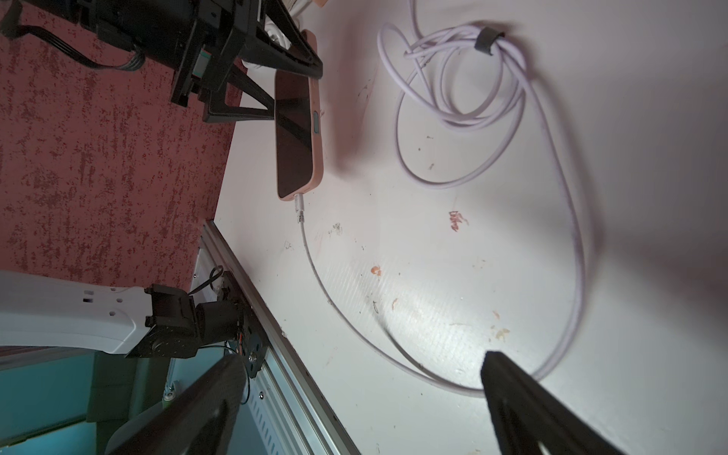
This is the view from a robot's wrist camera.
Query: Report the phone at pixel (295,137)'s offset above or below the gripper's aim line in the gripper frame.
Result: The gripper should go 4.7 centimeters up.
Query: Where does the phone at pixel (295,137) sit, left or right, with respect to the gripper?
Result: Left.
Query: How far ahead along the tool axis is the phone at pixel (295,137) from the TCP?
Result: About 19.1 centimeters, forward only.
